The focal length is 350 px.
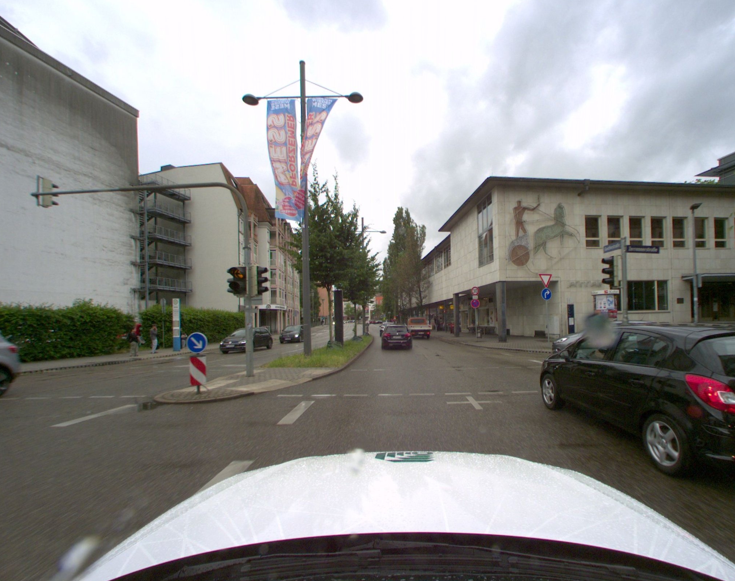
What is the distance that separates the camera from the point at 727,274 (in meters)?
20.3

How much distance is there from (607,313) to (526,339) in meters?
5.24

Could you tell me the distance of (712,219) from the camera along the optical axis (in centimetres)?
2232

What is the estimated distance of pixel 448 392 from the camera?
24.0 ft

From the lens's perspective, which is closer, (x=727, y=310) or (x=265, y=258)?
(x=727, y=310)

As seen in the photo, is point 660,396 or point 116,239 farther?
point 116,239

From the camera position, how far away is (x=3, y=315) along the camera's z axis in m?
17.2

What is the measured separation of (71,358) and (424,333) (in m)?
23.2

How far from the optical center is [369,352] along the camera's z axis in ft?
61.9

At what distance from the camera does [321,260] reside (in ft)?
54.3

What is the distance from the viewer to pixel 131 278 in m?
41.4

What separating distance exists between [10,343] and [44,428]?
496cm

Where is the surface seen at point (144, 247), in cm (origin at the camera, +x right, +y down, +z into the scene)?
(-2938, -550, 5064)

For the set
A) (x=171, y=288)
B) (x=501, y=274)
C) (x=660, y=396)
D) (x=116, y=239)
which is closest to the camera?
(x=660, y=396)

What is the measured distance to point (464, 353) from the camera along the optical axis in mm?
16891

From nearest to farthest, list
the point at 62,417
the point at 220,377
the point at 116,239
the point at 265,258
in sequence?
the point at 62,417 < the point at 220,377 < the point at 116,239 < the point at 265,258

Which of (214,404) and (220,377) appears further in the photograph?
(220,377)

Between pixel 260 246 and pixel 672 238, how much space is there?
4630 cm

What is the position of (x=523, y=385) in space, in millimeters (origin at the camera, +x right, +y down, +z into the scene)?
(3615, 2151, 7679)

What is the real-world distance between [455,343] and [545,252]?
863 centimetres

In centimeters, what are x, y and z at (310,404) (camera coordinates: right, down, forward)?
(-106, 213, 667)

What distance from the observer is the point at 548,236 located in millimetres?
21782

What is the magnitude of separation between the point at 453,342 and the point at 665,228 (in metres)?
16.2
